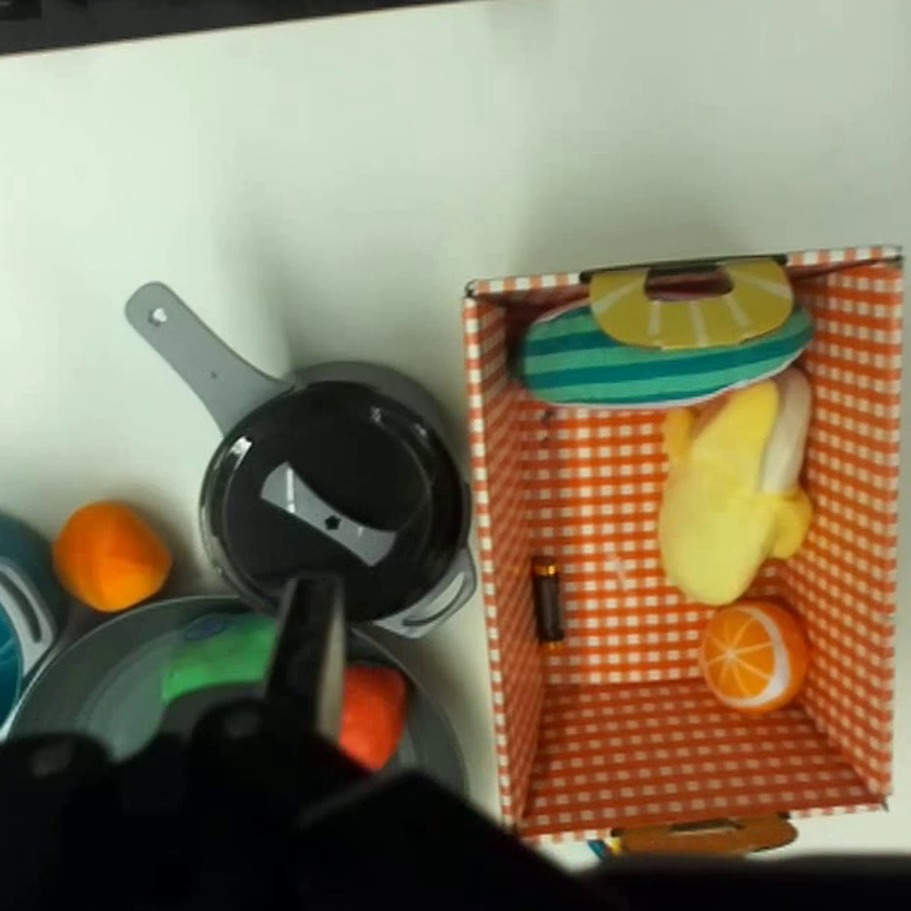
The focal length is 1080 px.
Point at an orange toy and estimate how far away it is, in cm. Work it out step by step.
Pixel: (111, 550)
Opposite edges: (69, 519), (149, 598)
Apparent size = √((149 − 69)² + (598 − 519)²) = 112 px
Real size ≈ 5.6 cm
Depth = focal length × real size ÷ apparent size = 1080 × 5.6 ÷ 112 = 54.0 cm
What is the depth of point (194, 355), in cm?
47.5
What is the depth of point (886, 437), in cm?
45.6
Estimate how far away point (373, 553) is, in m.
0.482
